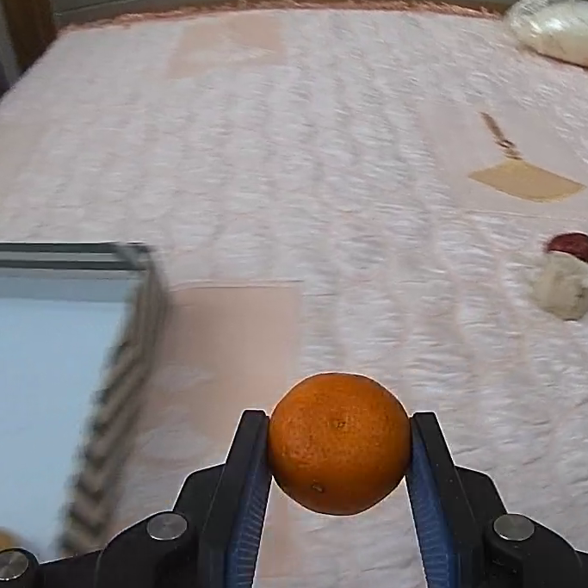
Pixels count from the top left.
Q1. How wide is the orange at pixel (x=340, y=430), for grasping purposes? Report lengths in mm. Just the number.
A1. 30

Q2. Compare the tray at pixel (x=0, y=368) with the orange at pixel (x=340, y=430): which one is closer to the camera?
A2. orange

